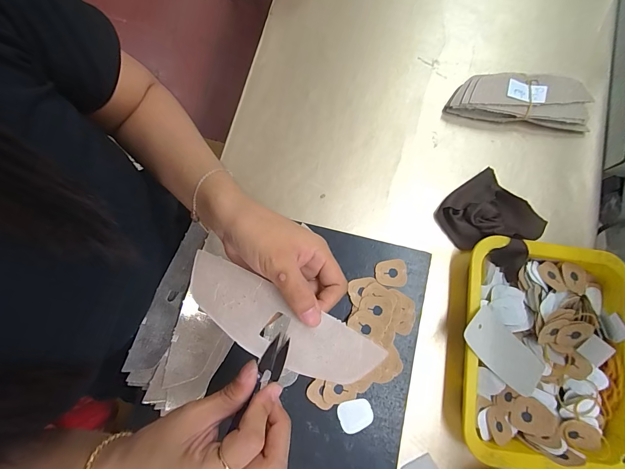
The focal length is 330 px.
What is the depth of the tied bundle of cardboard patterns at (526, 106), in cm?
47.0
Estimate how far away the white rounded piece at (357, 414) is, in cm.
38.2
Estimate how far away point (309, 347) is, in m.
0.251
